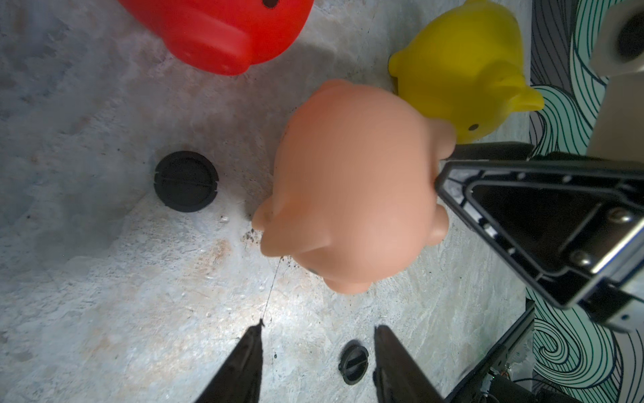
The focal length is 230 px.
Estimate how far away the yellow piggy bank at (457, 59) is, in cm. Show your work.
Actual size ≈ 10.9 cm
Endpoints: (437, 17), (492, 132)
Size in pixels = sqrt((492 - 437)^2 + (132 - 17)^2) = 127 px
Depth = focal length * actual size / size in pixels = 230 * 10.9 / 127 = 19.7 cm
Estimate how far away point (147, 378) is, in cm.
14.2
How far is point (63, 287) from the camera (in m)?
0.119
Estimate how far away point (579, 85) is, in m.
0.493
